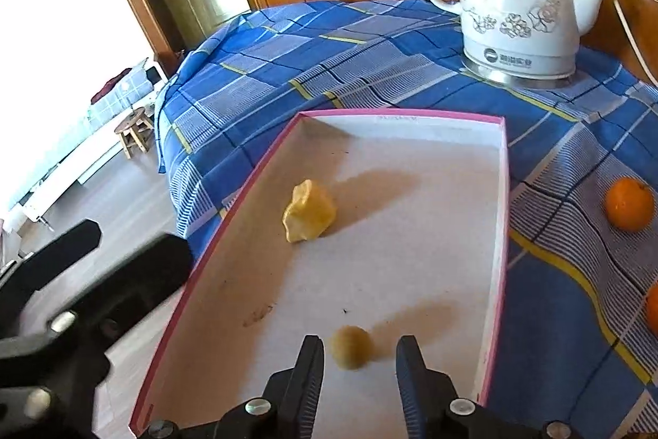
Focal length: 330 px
What's the grasp width for the small round tan fruit located at <353, 348>? Round it.
1 inch
Is the yellow fruit located at <311, 211>'s width under 1 inch? True or false?
false
What's the distance to the yellow fruit located at <311, 211> from the camera position? Round it.
8 inches
